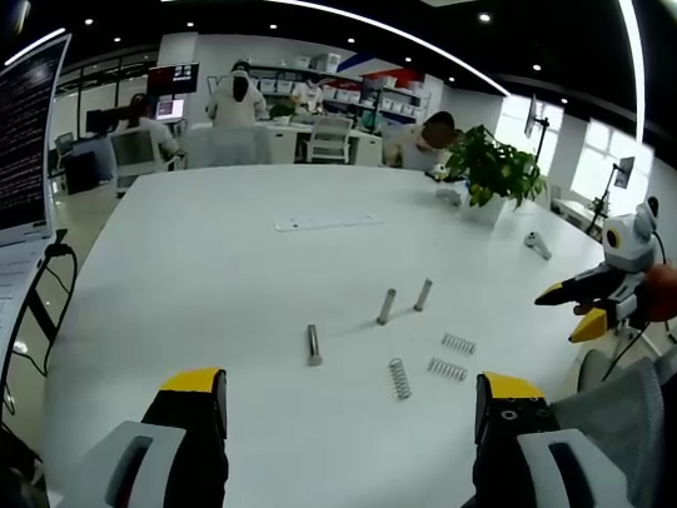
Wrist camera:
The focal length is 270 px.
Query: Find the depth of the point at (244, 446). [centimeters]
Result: 19.5
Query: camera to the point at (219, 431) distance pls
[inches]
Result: 2.6
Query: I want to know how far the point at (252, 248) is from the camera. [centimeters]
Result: 49.9
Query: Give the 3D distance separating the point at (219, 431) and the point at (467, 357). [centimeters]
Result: 35.7
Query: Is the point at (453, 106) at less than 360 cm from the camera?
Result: No
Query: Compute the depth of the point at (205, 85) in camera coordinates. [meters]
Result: 4.000
